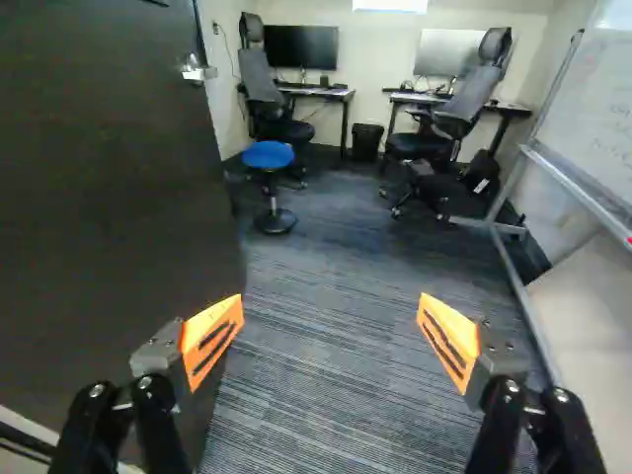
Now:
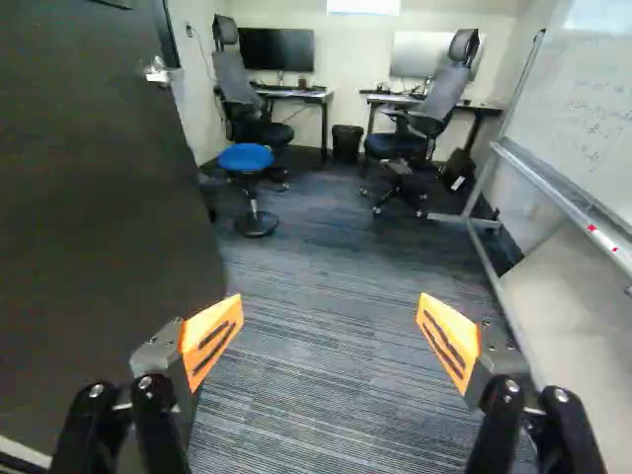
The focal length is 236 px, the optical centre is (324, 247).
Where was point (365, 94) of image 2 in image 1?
[388, 92]
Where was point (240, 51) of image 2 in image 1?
[264, 49]
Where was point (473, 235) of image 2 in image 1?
[497, 241]
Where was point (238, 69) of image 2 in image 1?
[262, 67]
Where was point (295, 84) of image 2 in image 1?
[317, 82]
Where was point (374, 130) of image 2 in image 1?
[396, 130]
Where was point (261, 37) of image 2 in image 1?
[285, 34]
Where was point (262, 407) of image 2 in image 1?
[280, 404]
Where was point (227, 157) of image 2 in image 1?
[250, 154]
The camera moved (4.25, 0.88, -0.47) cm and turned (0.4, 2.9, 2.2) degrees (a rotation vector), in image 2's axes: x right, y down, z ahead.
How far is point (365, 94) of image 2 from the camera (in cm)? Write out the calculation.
Same point in image 1: (388, 92)
Lens distortion: small
With the camera's turn undone = (388, 92) rotated by (-0.4, -2.9, -2.2) degrees = (369, 94)
Shift in x = 369 − 365 = 4 px, too small to triangulate
Depth ≈ 269.1 cm
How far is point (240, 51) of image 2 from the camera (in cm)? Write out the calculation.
Same point in image 1: (264, 49)
Lens distortion: small
With the camera's turn undone = (264, 49) rotated by (-0.4, -2.9, -2.2) degrees = (244, 52)
Shift in x = 244 − 240 = 4 px, too small to triangulate
Depth ≈ 253.6 cm
